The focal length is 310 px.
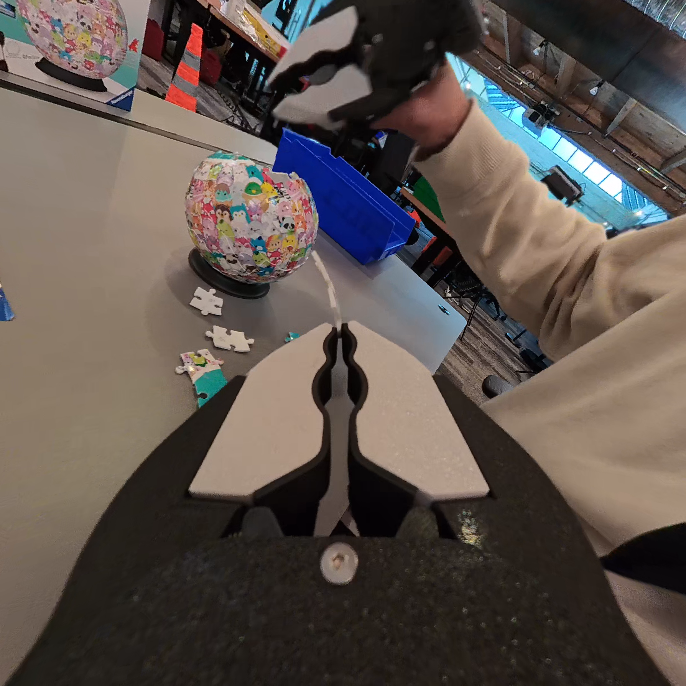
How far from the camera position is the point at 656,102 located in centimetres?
306.0

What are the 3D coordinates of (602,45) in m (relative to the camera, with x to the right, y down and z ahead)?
(2.519, -2.887, 3.048)

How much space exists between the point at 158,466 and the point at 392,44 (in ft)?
1.087

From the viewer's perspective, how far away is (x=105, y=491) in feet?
0.524

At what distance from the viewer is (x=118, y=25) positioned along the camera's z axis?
0.425 metres

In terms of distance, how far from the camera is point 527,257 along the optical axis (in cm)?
38.0

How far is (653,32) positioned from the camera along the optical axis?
9.296ft

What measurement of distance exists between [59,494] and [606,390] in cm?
38.7

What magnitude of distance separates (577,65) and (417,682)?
775.9cm

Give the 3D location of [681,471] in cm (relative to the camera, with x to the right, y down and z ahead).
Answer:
(22.1, 8.4, 19.9)

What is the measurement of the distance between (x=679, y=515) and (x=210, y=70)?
5421 millimetres

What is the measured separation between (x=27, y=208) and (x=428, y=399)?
35.6cm

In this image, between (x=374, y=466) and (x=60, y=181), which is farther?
(x=60, y=181)

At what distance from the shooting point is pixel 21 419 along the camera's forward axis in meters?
0.162

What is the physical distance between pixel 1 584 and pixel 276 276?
10.29 inches

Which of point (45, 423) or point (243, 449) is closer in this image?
point (243, 449)

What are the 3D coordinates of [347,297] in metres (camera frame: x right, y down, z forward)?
(0.008, -0.070, 0.486)

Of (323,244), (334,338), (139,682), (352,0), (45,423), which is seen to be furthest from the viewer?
(323,244)

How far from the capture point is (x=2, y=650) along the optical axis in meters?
0.112

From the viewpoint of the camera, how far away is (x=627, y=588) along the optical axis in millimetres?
189

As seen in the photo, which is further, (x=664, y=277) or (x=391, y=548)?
(x=664, y=277)

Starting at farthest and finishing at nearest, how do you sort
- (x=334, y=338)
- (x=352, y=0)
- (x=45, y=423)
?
(x=352, y=0) → (x=45, y=423) → (x=334, y=338)

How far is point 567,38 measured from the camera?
319.6 cm
